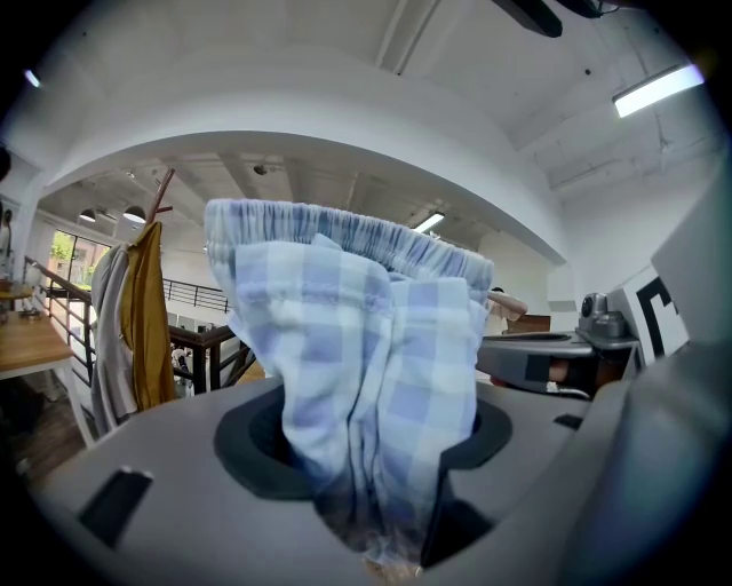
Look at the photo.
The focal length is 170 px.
Input: What's the z-distance of pixel <432, 182> from the camera?
Output: about 106 cm
Input: What's the z-distance of pixel <399, 151> from the camera?
Output: about 91 cm
Input: What's the z-distance of pixel <501, 255> from the camera?
Output: about 295 cm
Input: What's the z-distance of pixel <358, 189> from the camera?
Output: about 318 cm
